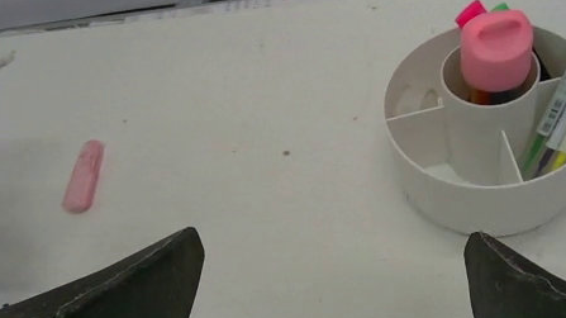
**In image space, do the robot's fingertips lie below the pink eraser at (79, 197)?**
Yes.

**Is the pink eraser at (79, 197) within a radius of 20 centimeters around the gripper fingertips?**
No.

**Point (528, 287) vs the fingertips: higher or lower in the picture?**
Lower.

